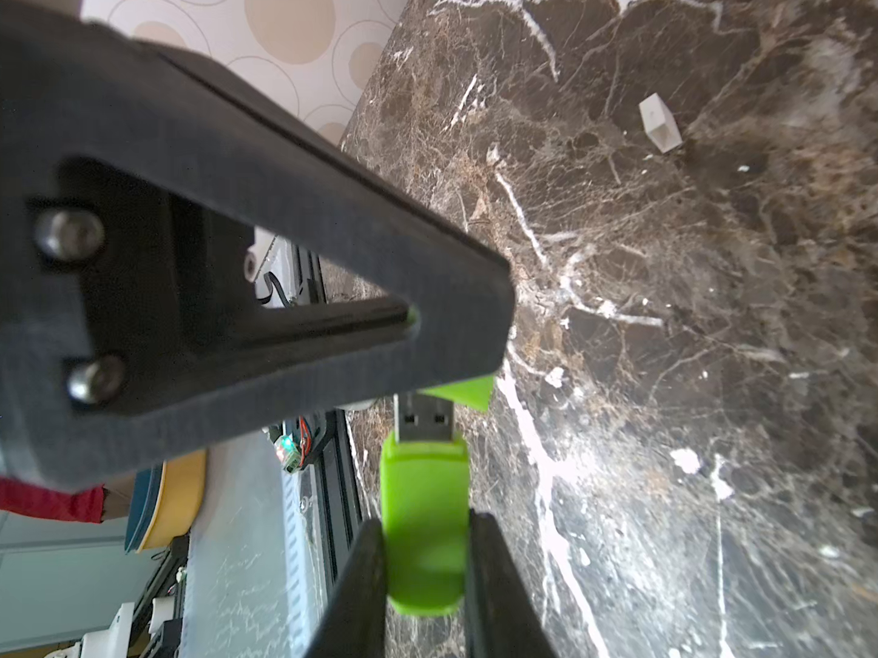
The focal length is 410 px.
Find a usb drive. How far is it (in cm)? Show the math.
Position in the image: (425, 492)
Endpoints: (381, 504), (468, 504)
Size in pixels = 468 - 381 = 87 px
Actual size ≈ 1.8 cm
Depth = focal length * actual size / size in pixels = 410 * 1.8 / 87 = 8.5 cm
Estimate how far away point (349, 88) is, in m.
0.559
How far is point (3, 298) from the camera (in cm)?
5.4
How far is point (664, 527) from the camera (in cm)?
14.9
